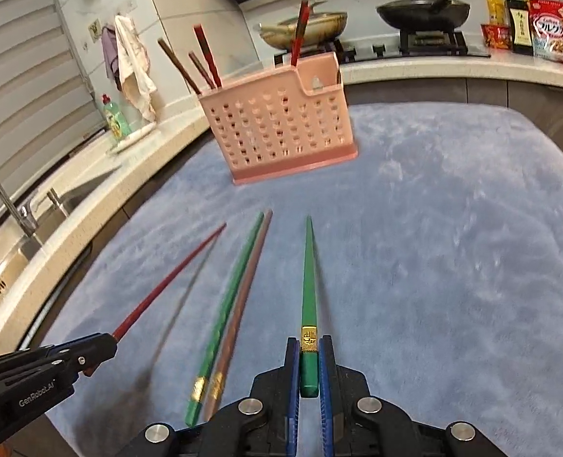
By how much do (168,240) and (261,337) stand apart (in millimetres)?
223

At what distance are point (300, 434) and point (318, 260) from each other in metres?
0.153

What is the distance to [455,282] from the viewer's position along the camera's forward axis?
0.201 m

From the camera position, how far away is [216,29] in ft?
3.331

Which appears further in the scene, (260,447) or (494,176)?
(494,176)

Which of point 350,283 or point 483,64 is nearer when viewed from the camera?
point 350,283

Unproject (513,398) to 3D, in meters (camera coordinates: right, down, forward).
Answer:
(0.138, 0.097, 0.119)

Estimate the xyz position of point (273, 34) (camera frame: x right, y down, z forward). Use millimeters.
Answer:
(-42, -668, 877)

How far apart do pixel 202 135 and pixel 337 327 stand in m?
0.696

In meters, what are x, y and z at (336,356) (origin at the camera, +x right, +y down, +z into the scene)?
(0.036, 0.087, 0.189)

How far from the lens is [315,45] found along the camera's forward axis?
94.2 centimetres

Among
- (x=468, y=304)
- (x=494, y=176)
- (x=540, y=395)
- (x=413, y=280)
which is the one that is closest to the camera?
(x=540, y=395)

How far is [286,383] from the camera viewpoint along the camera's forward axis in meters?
0.082

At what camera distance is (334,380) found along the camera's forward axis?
80 millimetres

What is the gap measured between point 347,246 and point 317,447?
0.571 ft

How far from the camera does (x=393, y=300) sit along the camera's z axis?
209mm

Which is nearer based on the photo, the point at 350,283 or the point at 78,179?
the point at 350,283

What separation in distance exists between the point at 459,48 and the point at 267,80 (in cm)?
77.9

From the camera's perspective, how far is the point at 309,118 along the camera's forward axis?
1.218 ft

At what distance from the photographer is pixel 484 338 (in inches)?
6.20

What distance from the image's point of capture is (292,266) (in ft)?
0.894

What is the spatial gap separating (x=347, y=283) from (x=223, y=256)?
0.461ft

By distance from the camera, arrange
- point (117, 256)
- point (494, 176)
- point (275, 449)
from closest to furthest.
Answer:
point (275, 449), point (494, 176), point (117, 256)
